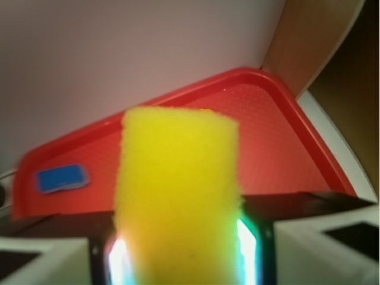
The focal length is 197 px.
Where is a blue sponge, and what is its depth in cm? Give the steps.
Pixel: (61, 178)
Edge pixels: (59, 167), (64, 190)
Span in pixels = sqrt((64 - 59)^2 + (190 - 167)^2) = 24 px
True span ≈ 3.2 cm
Distance = focal length * true span / span in pixels = 197 * 3.2 / 24 = 26.3 cm
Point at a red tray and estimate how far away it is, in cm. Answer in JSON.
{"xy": [273, 143], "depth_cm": 24.9}
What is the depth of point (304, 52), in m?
0.208
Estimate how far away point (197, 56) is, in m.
0.236
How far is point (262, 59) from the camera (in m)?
0.278
